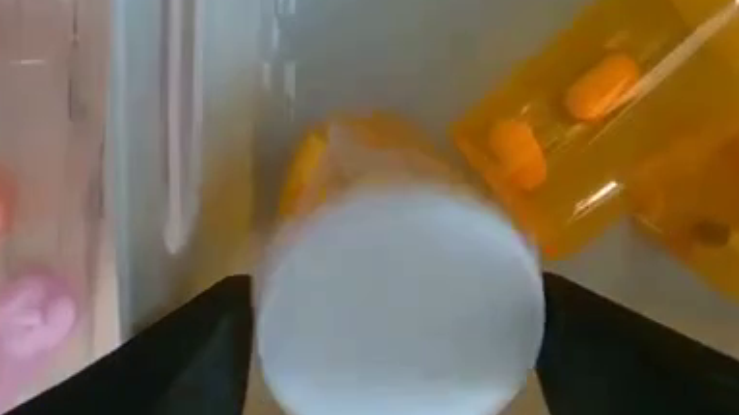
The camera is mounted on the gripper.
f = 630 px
How far is the white cap at column 400, row 315 from my fingertips? Use mm. 21 mm
